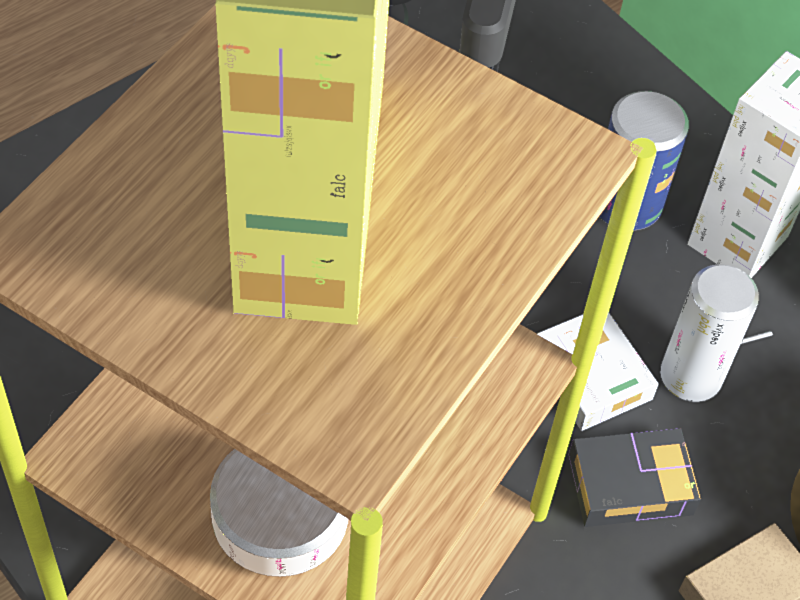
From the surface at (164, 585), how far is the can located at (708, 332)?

0.47 metres

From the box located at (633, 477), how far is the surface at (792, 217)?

0.30 metres

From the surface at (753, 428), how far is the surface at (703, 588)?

0.17 metres

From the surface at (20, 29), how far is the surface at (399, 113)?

1.72 metres

